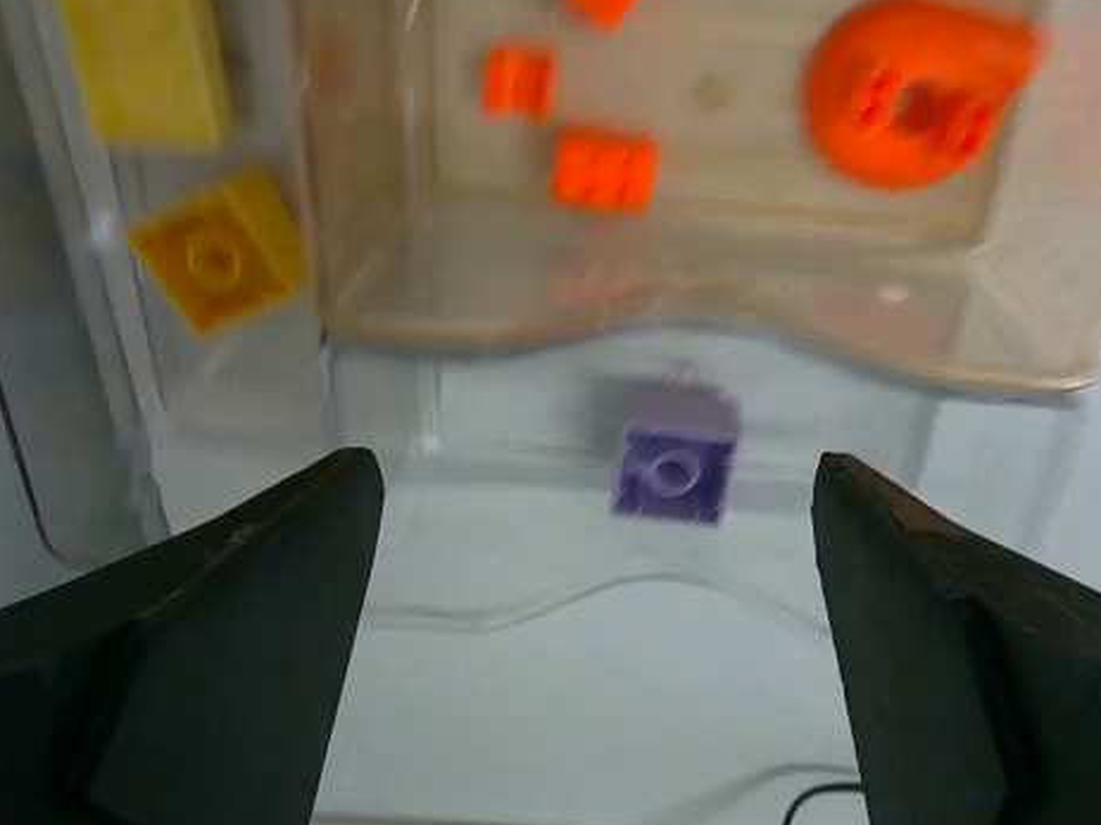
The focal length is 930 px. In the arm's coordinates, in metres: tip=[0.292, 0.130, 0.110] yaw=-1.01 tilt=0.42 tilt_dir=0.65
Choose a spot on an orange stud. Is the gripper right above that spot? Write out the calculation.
Orange stud: at (916, 74)
Where the gripper would land: (614, 317)
Error right in the picture ≈ 0.067 m
Error up in the picture ≈ 0.046 m
Picture right, in the arm's axes = (cos(yaw), sin(yaw)) = (cos(-1.01), sin(-1.01)) = (0.532, -0.847)
Picture up, in the arm's axes = (-sin(yaw), cos(yaw)) = (0.847, 0.532)
Move = error right × picture right + error up × picture up = 0.067 × (0.532, -0.847) + 0.046 × (0.847, 0.532) = (0.075, -0.032) m
Target = tip + move = (0.292, 0.130) + (0.075, -0.032) = (0.367, 0.098) m
Length of the move = √(0.075² + (-0.032)²) = 0.082 m
Lined up (within 0.02 m)? 0.082 ≥ 0.02, so no
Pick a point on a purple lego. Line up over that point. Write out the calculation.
Purple lego: at (683, 426)
Where the gripper would land: (614, 317)
Error right in the picture ≈ 0.016 m
Error up in the picture ≈ -0.043 m
Picture right, in the arm's axes = (cos(yaw), sin(yaw)) = (cos(-1.01), sin(-1.01)) = (0.532, -0.847)
Picture up, in the arm's axes = (-sin(yaw), cos(yaw)) = (0.847, 0.532)
Move = error right × picture right + error up × picture up = 0.016 × (0.532, -0.847) + (-0.043) × (0.847, 0.532) = (-0.028, -0.036) m
Target = tip + move = (0.292, 0.130) + (-0.028, -0.036) = (0.264, 0.094) m
Length of the move = √((-0.028)² + (-0.036)²) = 0.046 m
Lined up already (within 0.02 m)? 0.046 ≥ 0.02, so no
